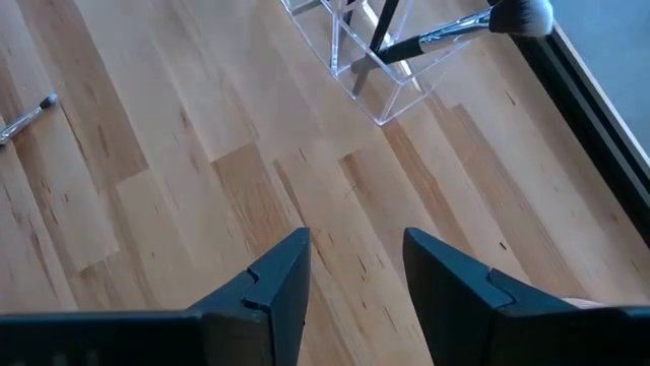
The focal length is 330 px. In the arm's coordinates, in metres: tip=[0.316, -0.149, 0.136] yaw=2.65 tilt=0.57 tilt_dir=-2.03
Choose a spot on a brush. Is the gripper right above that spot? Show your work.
Brush: at (10, 131)
Where the gripper would land: (350, 249)
Gap right in the picture ≈ -0.265 m
Gap up in the picture ≈ 0.088 m
Picture right, in the arm's axes = (cos(yaw), sin(yaw)) = (cos(2.65), sin(2.65)) = (-0.882, 0.472)
Picture up, in the arm's axes = (-sin(yaw), cos(yaw)) = (-0.472, -0.882)
Move = gap right × picture right + gap up × picture up = -0.265 × (-0.882, 0.472) + 0.088 × (-0.472, -0.882) = (0.192, -0.203) m
Goal = tip + move = (0.316, -0.149) + (0.192, -0.203) = (0.508, -0.352) m
Length of the move = √(0.192² + (-0.203)²) = 0.279 m
Lined up (within 0.02 m)? 0.279 ≥ 0.02, so no
